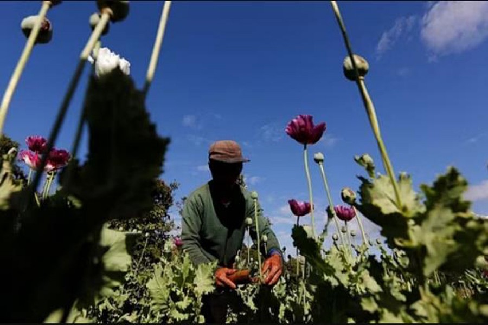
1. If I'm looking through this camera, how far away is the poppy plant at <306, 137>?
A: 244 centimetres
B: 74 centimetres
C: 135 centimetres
C
